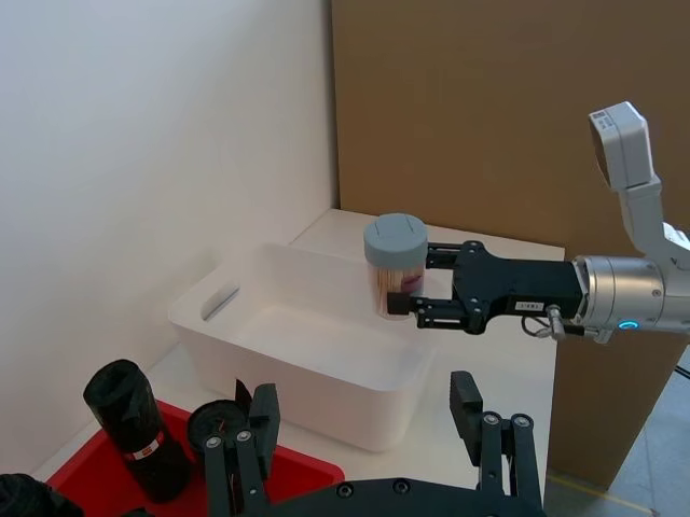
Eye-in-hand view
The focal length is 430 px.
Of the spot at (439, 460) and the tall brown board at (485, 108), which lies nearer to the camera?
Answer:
spot at (439, 460)
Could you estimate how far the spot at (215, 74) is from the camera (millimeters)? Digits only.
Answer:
579
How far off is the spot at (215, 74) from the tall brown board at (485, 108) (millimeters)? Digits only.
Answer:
444
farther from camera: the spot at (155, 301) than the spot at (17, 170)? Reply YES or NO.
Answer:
YES
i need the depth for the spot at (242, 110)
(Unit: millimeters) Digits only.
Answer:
643
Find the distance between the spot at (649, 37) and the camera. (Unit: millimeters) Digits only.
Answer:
594
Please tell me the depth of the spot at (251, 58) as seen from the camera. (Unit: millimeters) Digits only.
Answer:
639
